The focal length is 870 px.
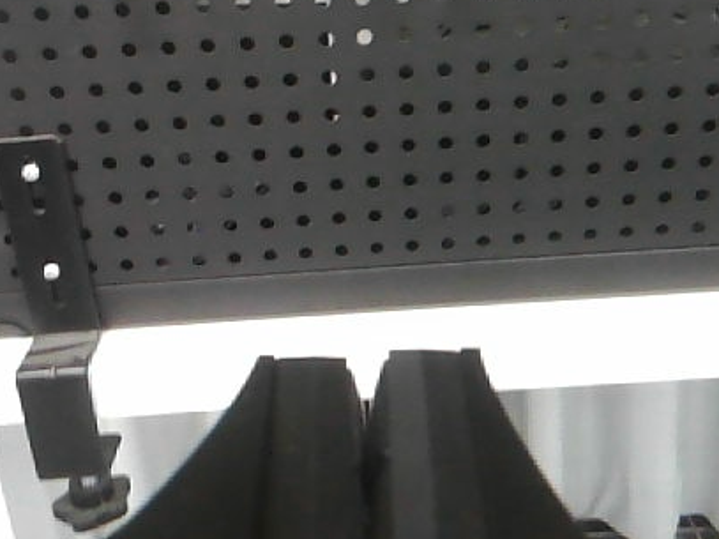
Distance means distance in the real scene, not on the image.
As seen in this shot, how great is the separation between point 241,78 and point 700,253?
0.720 ft

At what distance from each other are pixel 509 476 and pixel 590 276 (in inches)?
12.79

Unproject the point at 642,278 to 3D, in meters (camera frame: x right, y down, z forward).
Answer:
(0.129, 0.004, 0.401)

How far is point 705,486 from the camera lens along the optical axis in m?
1.402

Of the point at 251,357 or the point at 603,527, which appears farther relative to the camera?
the point at 603,527

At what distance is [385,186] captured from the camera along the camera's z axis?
14.82 inches

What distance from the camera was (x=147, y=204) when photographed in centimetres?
37.7

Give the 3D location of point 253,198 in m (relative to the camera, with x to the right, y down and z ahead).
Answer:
(-0.046, -0.031, 0.378)

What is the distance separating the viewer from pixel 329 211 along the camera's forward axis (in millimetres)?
381

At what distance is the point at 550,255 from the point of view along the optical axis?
1.292ft

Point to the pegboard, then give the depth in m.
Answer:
(403, 103), 0.363 m

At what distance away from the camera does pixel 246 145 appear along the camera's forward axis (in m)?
0.366

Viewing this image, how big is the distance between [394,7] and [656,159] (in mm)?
132

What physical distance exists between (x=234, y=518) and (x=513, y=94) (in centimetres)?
30.4

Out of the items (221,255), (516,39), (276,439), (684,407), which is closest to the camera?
(276,439)

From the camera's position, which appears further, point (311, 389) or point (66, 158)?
point (66, 158)

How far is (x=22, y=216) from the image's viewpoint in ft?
1.231

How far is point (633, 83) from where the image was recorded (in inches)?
14.13
